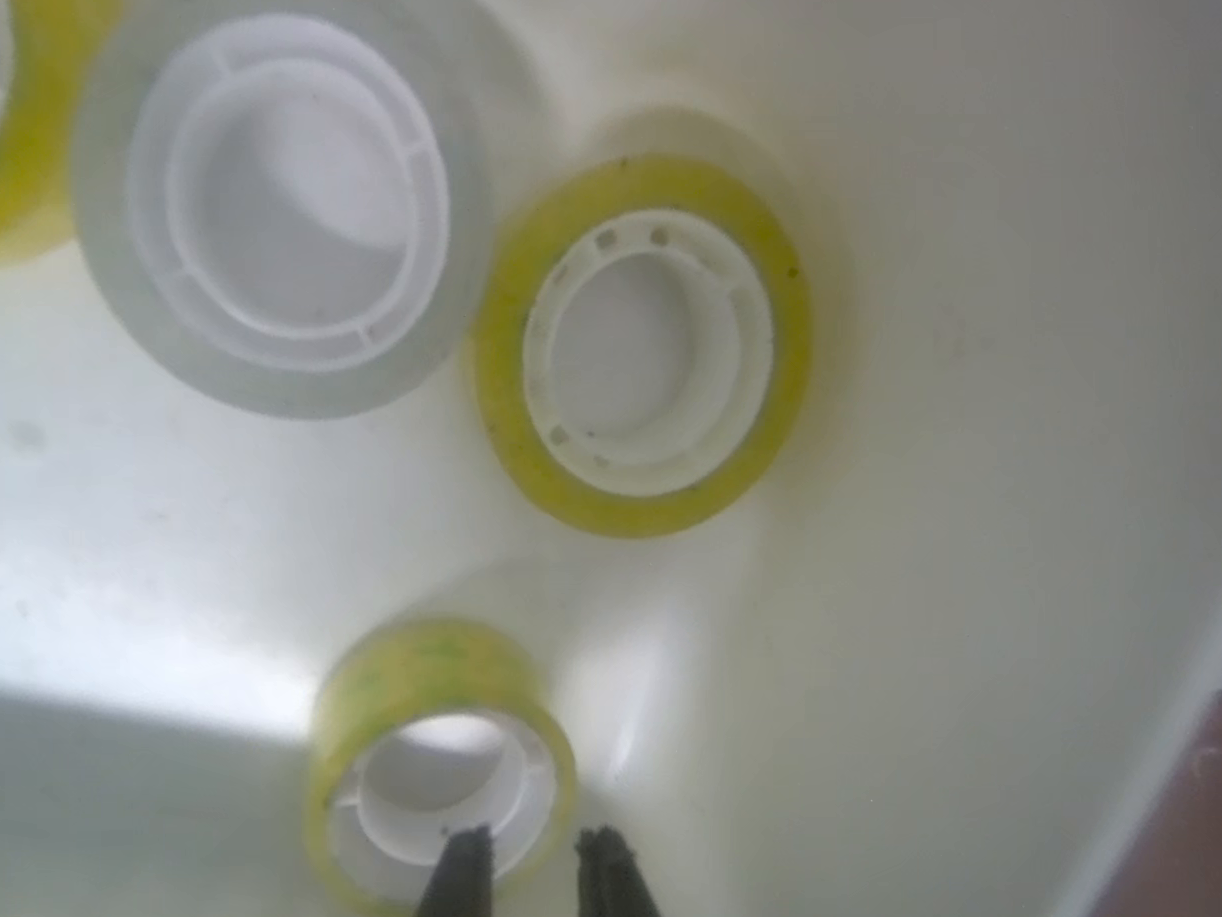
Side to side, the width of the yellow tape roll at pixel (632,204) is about 4.8 centimetres.
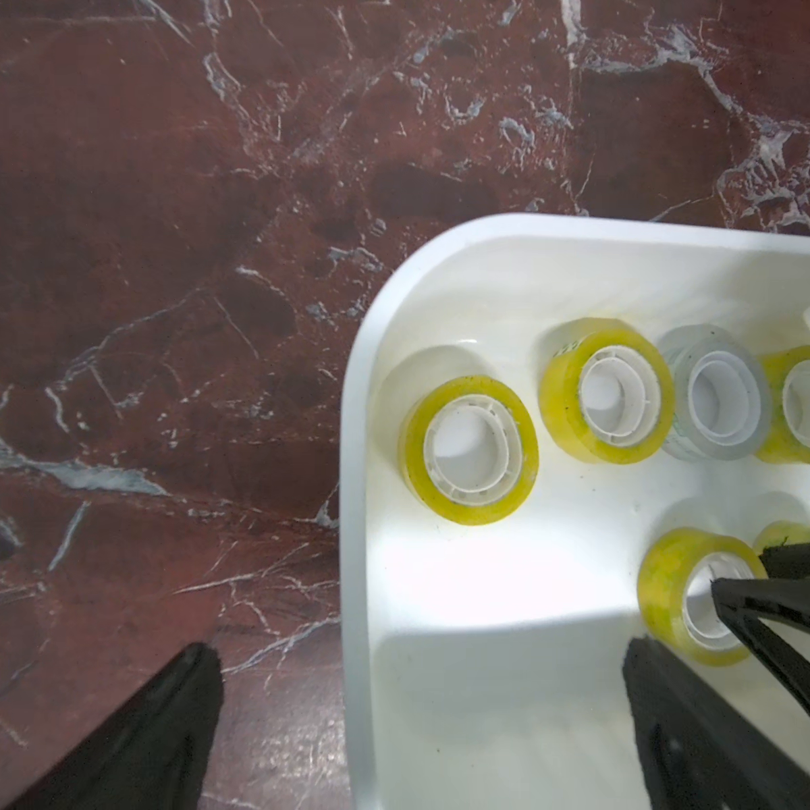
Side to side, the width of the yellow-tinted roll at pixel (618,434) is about 5.2 centimetres.
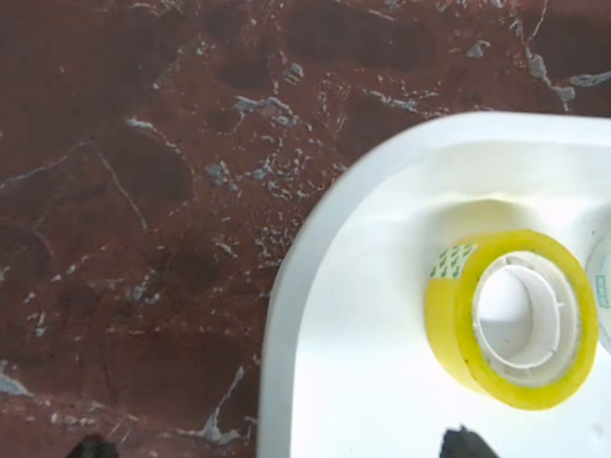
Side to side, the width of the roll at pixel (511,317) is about 5.1 centimetres.
